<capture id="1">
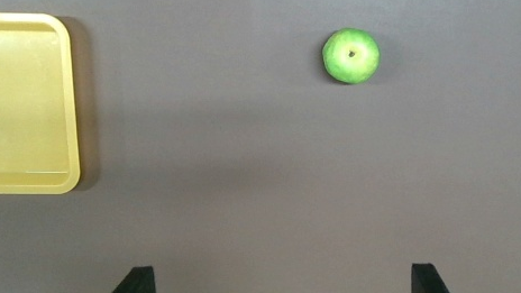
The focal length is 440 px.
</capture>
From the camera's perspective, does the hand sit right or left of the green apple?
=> left
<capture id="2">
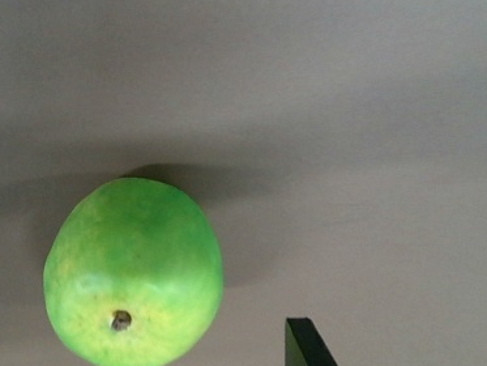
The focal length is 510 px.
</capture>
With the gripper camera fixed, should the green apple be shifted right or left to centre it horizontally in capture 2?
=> right
